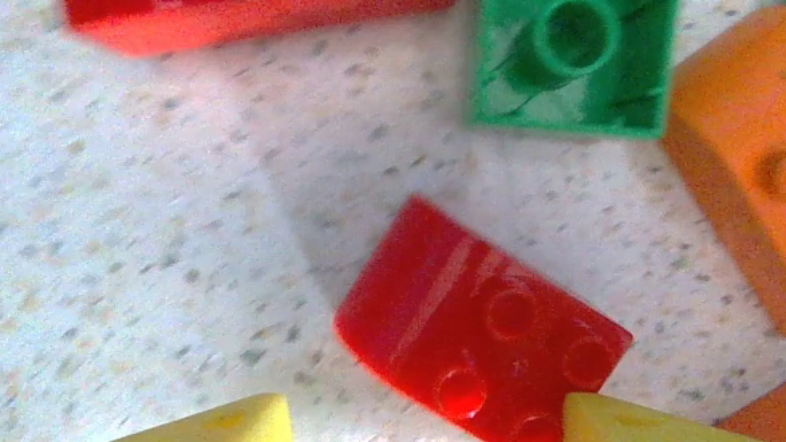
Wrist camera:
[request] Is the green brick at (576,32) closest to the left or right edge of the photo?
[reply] Right
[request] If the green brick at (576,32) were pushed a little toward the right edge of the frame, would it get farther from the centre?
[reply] Yes
